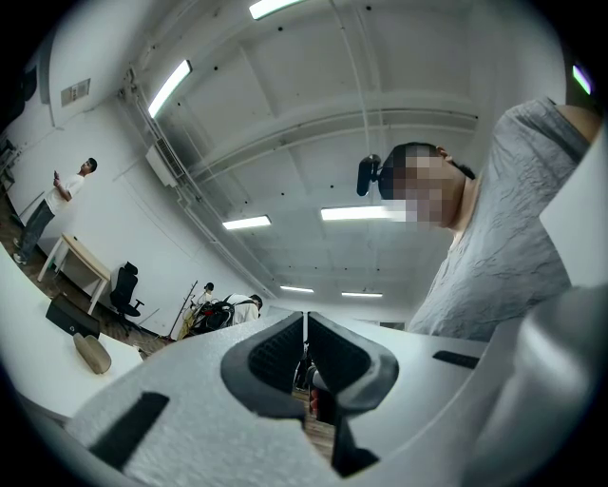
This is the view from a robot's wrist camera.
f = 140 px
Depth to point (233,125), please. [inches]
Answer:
I'd estimate 72 in.
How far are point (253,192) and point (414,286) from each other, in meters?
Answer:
It comes to 5.61 m.
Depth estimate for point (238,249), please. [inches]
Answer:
That's 176 in.
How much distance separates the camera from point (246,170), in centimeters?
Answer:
259 cm, roughly.
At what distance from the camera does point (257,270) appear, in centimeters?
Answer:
Close to 533 cm.
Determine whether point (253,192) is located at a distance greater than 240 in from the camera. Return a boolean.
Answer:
False
